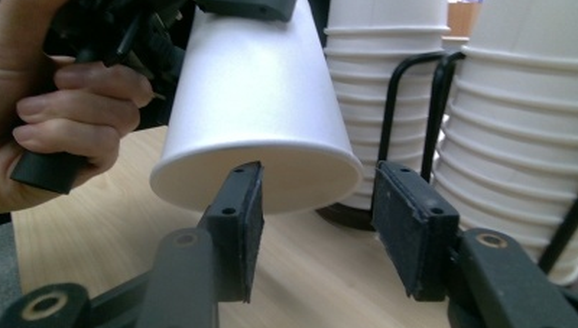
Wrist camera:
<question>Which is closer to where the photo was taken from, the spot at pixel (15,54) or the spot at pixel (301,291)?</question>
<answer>spot at pixel (15,54)</answer>
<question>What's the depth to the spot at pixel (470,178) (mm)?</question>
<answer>166</answer>
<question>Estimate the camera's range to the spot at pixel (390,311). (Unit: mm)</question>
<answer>172</answer>
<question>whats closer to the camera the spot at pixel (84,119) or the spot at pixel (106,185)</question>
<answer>spot at pixel (84,119)</answer>
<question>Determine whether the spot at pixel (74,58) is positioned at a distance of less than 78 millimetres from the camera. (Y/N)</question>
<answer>N</answer>
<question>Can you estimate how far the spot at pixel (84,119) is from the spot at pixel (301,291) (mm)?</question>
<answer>145</answer>
